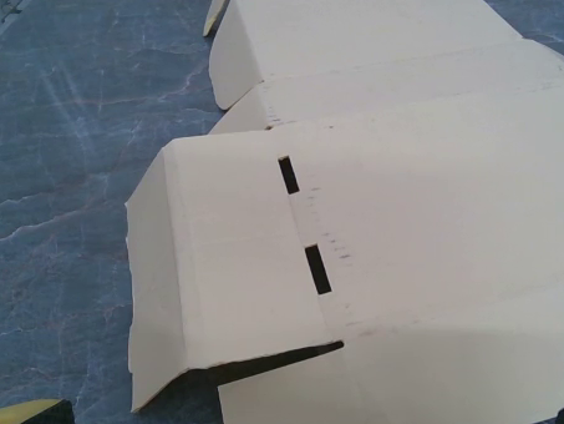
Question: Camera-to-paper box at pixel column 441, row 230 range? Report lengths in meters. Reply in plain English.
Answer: That's 0.175 meters.

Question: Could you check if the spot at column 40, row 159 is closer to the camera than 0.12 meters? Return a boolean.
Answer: false

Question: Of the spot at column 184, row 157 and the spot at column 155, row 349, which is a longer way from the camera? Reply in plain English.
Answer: The spot at column 184, row 157 is the farther one.

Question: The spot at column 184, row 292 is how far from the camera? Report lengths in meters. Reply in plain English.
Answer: I'd say 0.163 meters.

